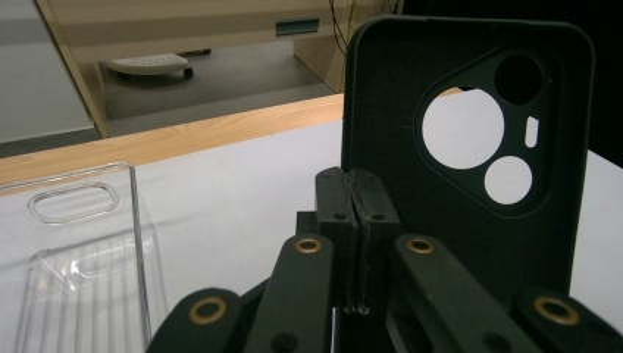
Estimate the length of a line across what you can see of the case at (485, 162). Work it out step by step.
True size ≈ 11.2 cm
Endpoints: (343, 155), (584, 168)
Size in pixels = √((584 − 343)² + (168 − 155)²) = 241 px
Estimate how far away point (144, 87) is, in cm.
170.3
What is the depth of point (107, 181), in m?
0.334
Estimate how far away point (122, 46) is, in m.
1.190
